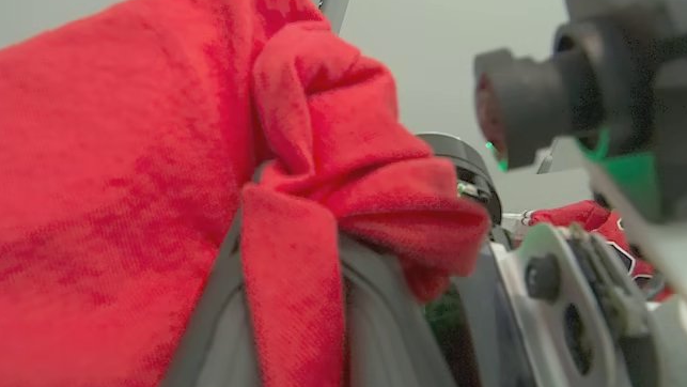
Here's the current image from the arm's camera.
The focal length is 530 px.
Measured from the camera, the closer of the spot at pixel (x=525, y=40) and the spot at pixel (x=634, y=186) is the spot at pixel (x=634, y=186).
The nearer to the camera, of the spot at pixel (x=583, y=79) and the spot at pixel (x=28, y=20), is the spot at pixel (x=583, y=79).
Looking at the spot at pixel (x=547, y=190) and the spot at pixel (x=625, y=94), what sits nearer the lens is the spot at pixel (x=625, y=94).
